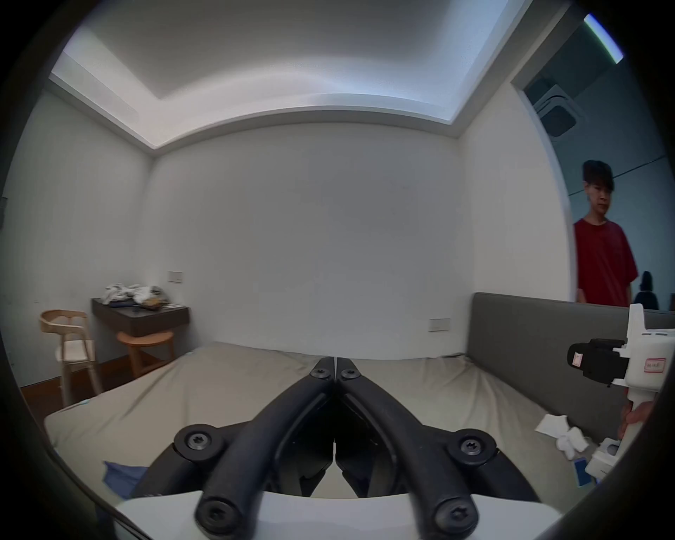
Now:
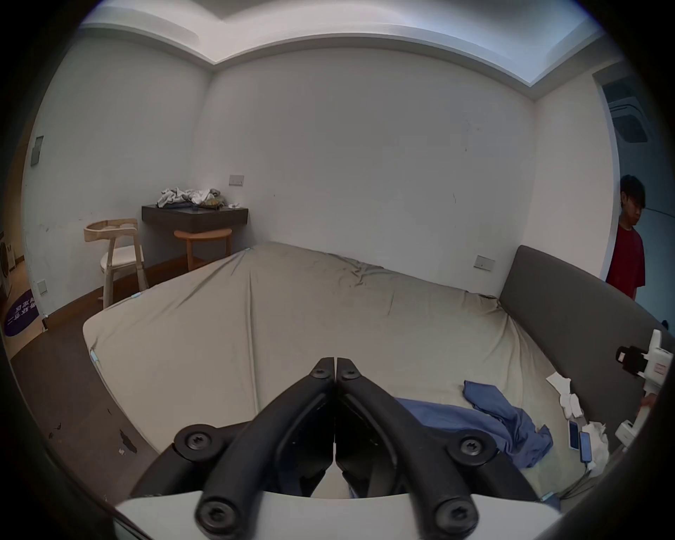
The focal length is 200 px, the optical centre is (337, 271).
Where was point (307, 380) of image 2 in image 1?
on the gripper
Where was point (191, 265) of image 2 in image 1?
[136, 371]
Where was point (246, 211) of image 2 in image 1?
[187, 310]
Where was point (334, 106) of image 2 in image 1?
[259, 194]
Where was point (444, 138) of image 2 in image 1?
[370, 207]
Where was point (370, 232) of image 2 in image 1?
[310, 323]
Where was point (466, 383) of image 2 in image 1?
hidden
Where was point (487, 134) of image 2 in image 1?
[415, 190]
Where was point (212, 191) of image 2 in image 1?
[153, 289]
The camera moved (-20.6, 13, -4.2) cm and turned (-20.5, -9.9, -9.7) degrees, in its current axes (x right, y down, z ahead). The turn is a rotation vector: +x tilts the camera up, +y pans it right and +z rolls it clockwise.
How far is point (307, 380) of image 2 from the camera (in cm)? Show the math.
In image 1: it moves with the camera, so can't triangulate
Depth ≈ 8.3 cm
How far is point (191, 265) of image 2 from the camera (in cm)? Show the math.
In image 1: (136, 371)
Lens distortion: too large to triangulate
Depth ≈ 111.3 cm
